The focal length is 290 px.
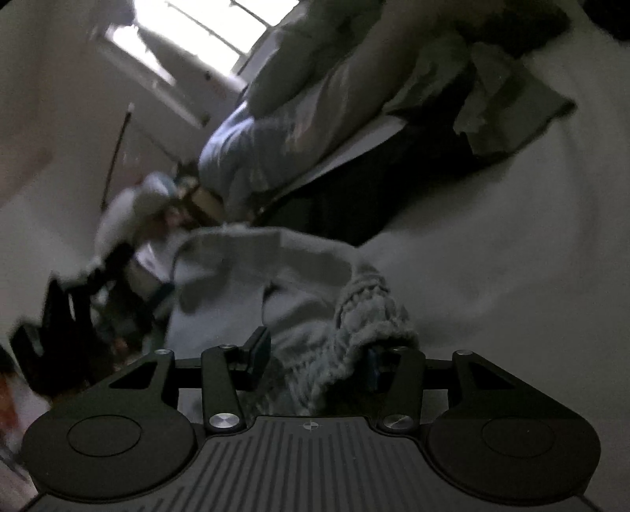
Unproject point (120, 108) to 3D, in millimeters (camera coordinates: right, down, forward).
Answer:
(-1205, -977, 1353)

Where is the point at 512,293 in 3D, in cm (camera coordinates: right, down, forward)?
(11.4, 1.6, 14.0)

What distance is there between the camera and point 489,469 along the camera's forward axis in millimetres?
38

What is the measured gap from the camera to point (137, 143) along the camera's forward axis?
4.480 feet

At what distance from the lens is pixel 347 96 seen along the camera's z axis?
57.8 centimetres

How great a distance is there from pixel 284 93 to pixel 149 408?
2.774 feet

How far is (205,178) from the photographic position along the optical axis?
1.096m

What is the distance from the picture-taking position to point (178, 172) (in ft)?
4.728

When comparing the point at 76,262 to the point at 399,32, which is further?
the point at 76,262

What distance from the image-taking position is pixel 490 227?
0.179 metres

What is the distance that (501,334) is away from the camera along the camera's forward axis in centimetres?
13.1

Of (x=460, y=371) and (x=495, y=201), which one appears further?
(x=495, y=201)

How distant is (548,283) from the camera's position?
12.3 centimetres

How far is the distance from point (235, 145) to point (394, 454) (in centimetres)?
93.4

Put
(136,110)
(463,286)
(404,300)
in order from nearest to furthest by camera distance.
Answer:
(463,286), (404,300), (136,110)

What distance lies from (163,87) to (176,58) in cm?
30.4

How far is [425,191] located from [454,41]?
0.303 m

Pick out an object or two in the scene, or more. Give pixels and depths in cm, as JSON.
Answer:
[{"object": "white bed sheet", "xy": [511, 276], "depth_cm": 14.7}]
